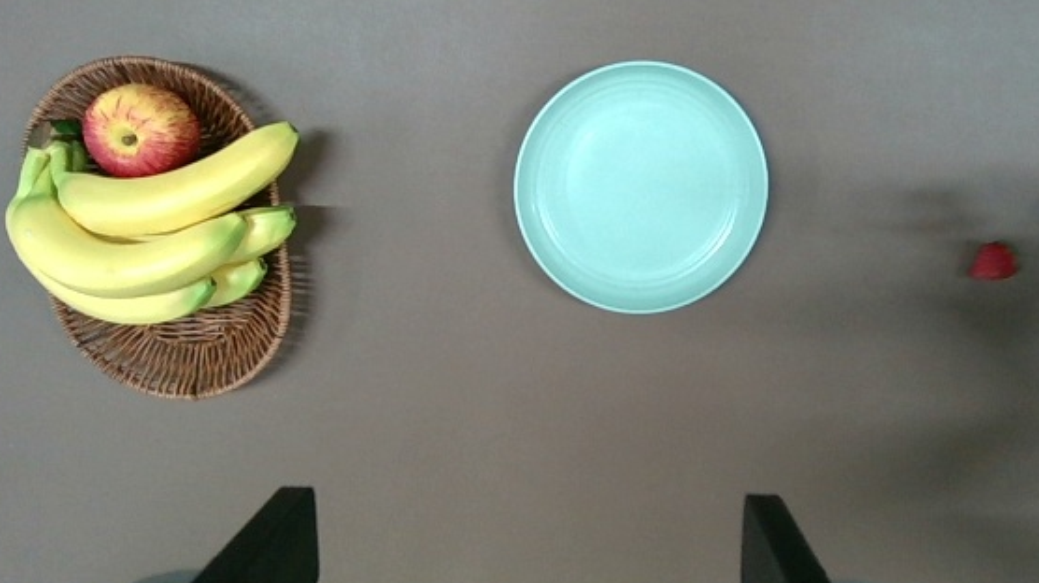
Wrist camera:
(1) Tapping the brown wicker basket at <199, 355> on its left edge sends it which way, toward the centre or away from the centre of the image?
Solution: toward the centre
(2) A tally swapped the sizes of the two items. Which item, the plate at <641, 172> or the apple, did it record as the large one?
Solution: the apple
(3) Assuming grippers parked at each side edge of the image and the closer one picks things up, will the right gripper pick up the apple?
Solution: no
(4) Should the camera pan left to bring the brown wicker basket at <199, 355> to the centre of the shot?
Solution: yes
